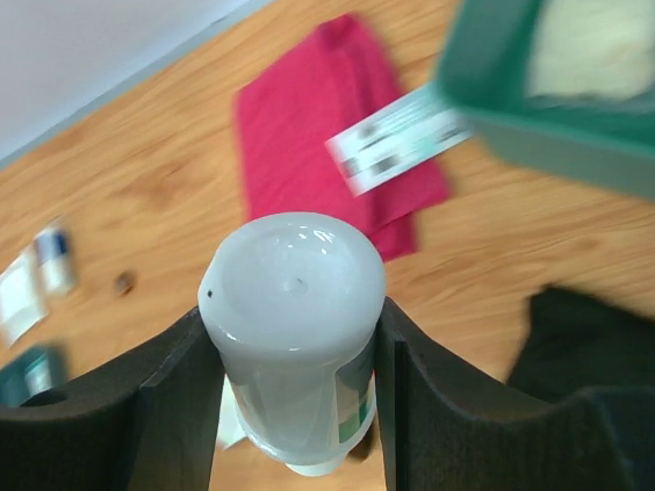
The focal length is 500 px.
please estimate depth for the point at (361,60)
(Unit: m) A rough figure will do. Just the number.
0.44
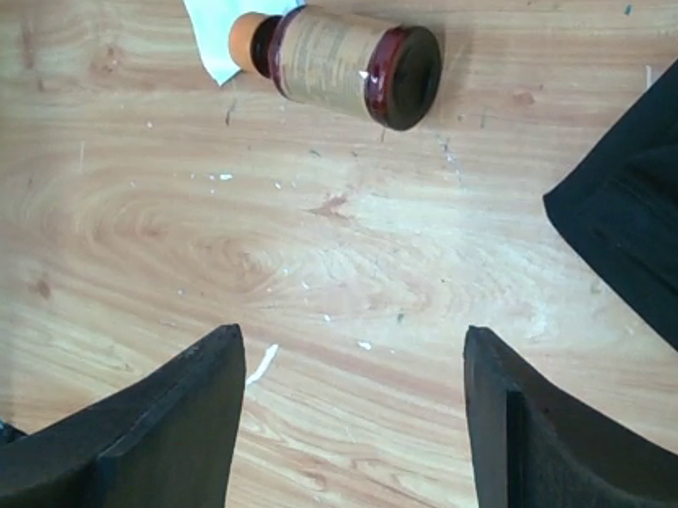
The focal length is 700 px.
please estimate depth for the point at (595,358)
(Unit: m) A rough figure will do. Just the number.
0.28
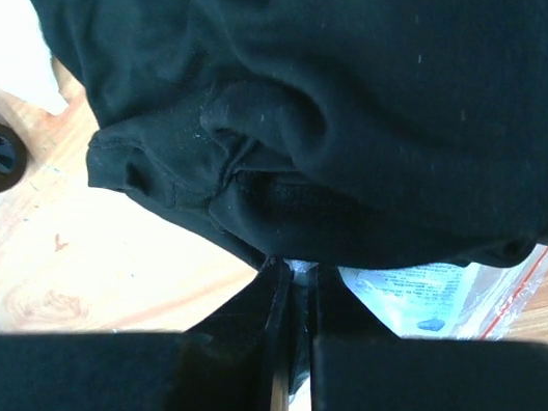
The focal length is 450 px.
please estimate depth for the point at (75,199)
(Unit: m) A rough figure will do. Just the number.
0.30
